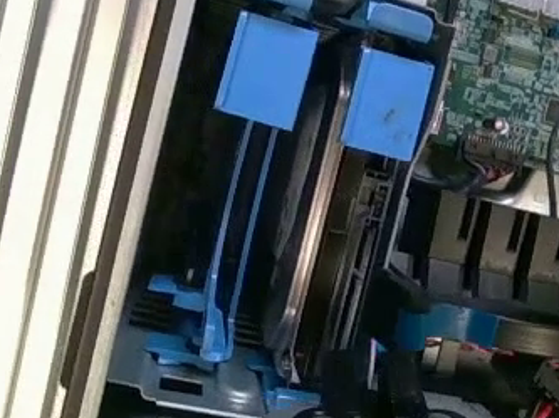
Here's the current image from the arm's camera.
1. Is the surface at column 257, row 108 in excess of 11 inches from the lens? Yes or no?
No.
2. Can you tell how far the surface at column 183, row 276 is from the camera?
8.5 inches.
3. Depth reading at the surface at column 197, row 244?
8.5 inches.
4. How far into the scene is the surface at column 433, row 71, counting from the camera?
7.0 inches.
5. What's the distance to the surface at column 192, row 237 from the camera position?
8.5 inches.
6. distance the surface at column 433, row 71 and the surface at column 413, row 240
3.7 inches.
7. How far does the surface at column 413, row 240 lie from the point of view of this shot?
10.1 inches.
